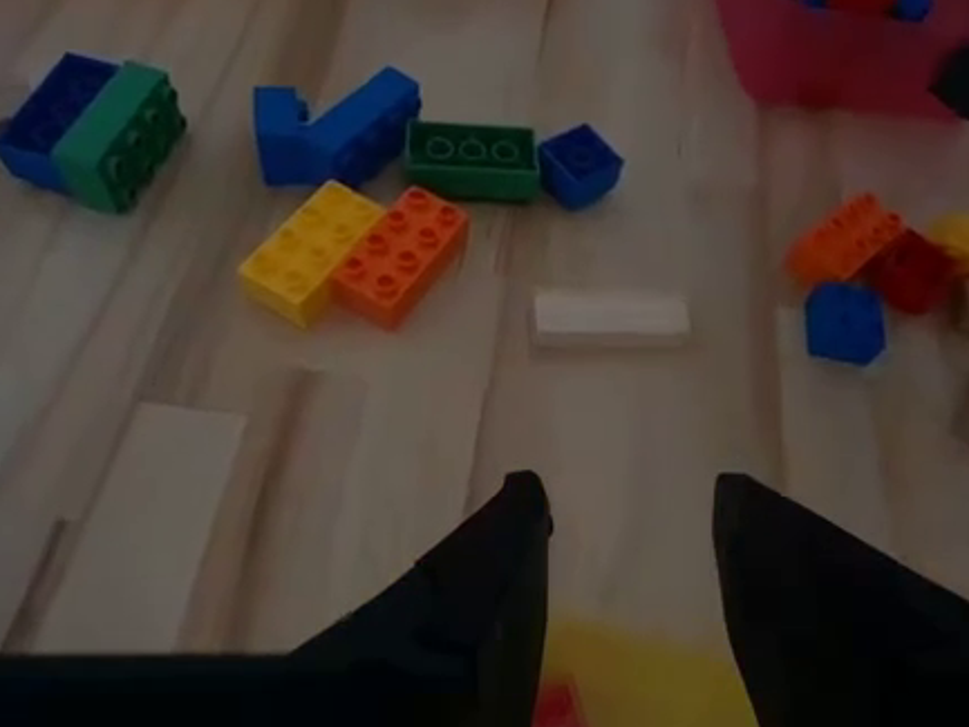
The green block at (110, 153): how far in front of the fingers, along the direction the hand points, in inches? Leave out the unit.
8.9
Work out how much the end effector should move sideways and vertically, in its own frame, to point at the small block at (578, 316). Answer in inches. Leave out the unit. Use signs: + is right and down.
[-0.3, 1.1]
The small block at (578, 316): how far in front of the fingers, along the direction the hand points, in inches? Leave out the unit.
8.8
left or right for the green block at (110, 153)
left
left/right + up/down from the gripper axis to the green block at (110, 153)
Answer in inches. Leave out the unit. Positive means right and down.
[-8.2, -1.8]
